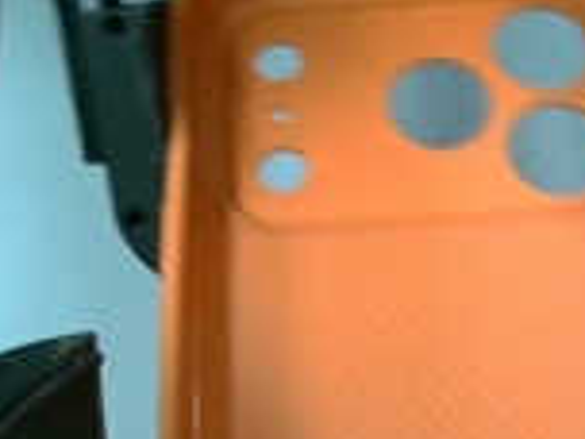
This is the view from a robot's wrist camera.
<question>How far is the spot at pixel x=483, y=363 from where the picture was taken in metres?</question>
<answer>0.126</answer>
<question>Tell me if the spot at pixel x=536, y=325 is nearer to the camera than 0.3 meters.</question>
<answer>Yes.</answer>
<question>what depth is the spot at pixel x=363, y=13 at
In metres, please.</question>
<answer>0.150</answer>
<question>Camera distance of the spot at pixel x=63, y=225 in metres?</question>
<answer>0.240</answer>
